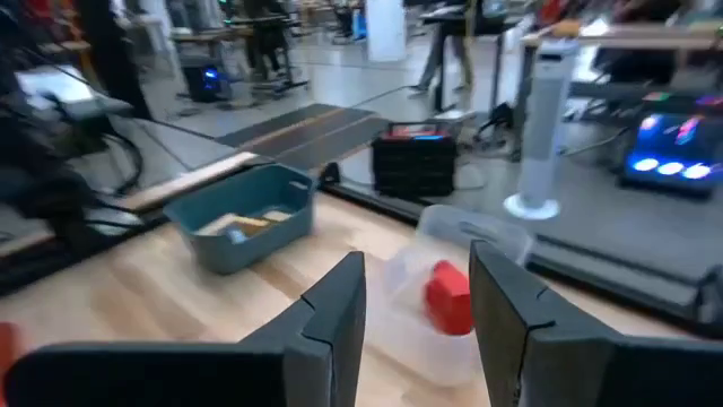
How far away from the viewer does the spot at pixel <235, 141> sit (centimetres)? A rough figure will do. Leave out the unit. 359
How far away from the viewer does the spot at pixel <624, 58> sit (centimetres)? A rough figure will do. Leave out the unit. 259
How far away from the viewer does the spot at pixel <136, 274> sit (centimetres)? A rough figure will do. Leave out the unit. 54
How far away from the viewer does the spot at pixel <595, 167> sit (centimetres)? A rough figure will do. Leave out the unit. 268
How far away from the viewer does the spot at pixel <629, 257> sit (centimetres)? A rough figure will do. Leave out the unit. 182
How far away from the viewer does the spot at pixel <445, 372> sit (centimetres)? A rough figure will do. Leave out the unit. 35
